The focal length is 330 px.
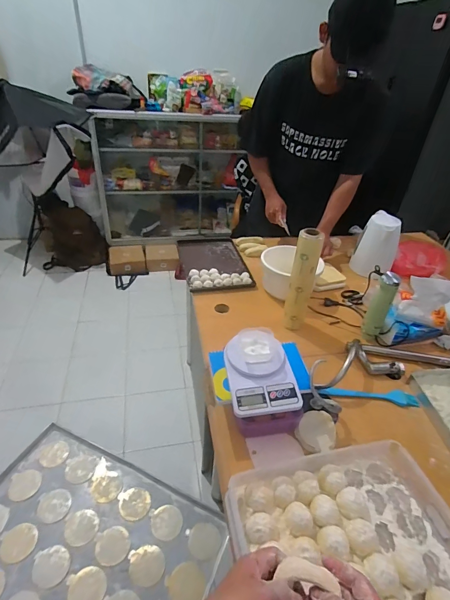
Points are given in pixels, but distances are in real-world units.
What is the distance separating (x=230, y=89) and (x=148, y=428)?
2.31m

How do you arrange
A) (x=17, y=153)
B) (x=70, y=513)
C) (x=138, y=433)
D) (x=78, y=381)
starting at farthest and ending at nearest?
(x=17, y=153) > (x=78, y=381) > (x=138, y=433) > (x=70, y=513)

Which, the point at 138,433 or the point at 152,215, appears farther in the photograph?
the point at 152,215

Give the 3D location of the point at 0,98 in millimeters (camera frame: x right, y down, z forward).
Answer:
(-1347, -1207, 1987)

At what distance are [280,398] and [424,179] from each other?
95.54 inches

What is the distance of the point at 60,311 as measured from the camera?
2.14 meters

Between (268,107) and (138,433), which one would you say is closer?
(268,107)

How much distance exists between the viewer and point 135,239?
8.902 ft

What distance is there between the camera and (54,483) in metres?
0.87

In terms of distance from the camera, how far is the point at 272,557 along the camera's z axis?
372mm

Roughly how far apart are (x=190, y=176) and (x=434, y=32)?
5.651 ft

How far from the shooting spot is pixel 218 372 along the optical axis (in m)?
0.72

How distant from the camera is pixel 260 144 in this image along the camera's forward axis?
137.4 cm

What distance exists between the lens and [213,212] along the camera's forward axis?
9.421 ft

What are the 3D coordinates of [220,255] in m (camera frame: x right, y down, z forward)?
(-0.018, -0.181, 1.353)

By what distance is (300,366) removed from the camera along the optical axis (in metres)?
0.73

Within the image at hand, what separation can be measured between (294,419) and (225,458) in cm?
17.0

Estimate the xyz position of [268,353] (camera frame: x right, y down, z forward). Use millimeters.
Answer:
(94, 116, 717)

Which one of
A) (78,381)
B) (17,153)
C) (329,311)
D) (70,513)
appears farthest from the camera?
(17,153)

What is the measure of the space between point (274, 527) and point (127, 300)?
1.89 metres

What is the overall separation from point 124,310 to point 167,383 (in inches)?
26.58

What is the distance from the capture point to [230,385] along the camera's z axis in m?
0.68

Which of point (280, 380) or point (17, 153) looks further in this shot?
point (17, 153)
